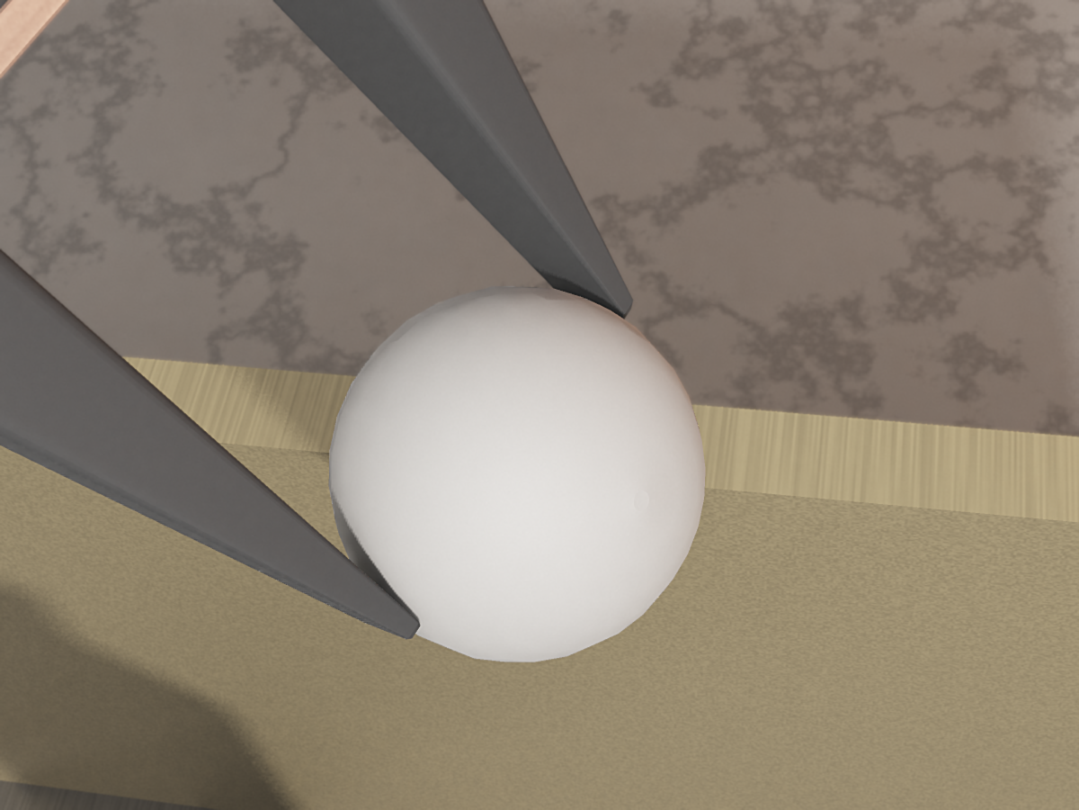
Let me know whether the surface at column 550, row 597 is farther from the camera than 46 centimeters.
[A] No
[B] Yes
A

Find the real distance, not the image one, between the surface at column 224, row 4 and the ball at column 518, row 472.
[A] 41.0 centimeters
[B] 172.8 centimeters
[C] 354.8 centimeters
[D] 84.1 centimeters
B

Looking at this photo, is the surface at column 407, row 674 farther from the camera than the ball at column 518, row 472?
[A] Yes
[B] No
A

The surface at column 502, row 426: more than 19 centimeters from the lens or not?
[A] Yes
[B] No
A

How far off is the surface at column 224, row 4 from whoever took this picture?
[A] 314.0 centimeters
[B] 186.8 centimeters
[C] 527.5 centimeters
B

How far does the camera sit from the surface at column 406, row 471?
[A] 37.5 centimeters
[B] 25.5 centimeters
B

